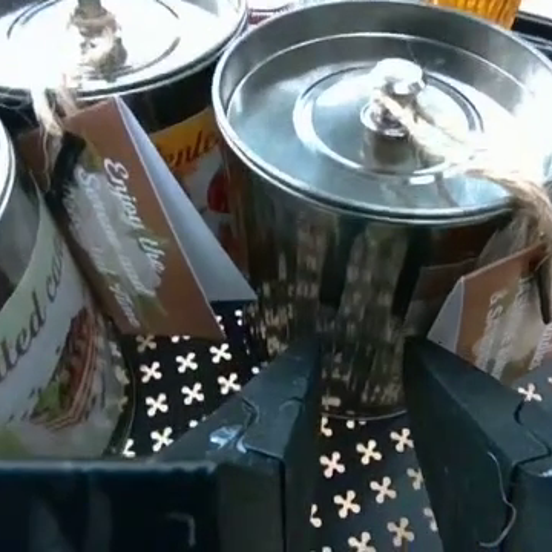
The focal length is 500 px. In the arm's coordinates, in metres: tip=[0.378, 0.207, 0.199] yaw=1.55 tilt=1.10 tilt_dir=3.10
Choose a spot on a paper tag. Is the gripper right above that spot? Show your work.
Paper tag: pixel (523, 299)
Where the gripper would land: (365, 368)
Error right in the image ≈ 0.027 m
Error up in the image ≈ 0.000 m
Image right, in the arm's axes = (cos(yaw), sin(yaw)) = (cos(1.55), sin(1.55)) = (0.021, 1.000)
Image up, in the arm's axes = (-sin(yaw), cos(yaw)) = (-1.000, 0.021)
Move = error right · image right + error up · image up = 0.027 · (0.021, 1.000) + 0.000 · (-1.000, 0.021) = (0.001, 0.027) m
Goal = tip + move = (0.378, 0.207) + (0.001, 0.027) = (0.379, 0.234) m
Distance to move = √(0.001² + 0.027²) = 0.027 m
Lined up (within 0.02 m)? 0.027 ≥ 0.02, so no
